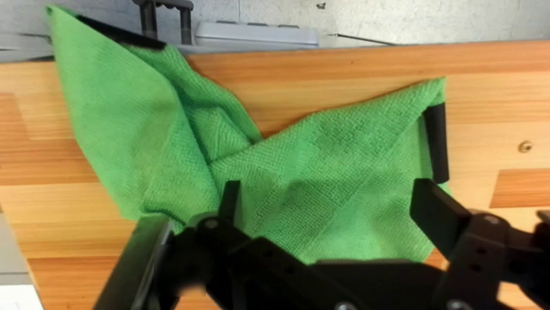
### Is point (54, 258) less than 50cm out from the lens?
yes

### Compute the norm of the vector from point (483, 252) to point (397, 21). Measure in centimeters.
70.4cm

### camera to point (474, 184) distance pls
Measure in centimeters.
20.3cm

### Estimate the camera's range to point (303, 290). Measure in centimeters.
7.4cm

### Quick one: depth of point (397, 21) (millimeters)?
685mm

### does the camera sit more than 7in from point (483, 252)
no

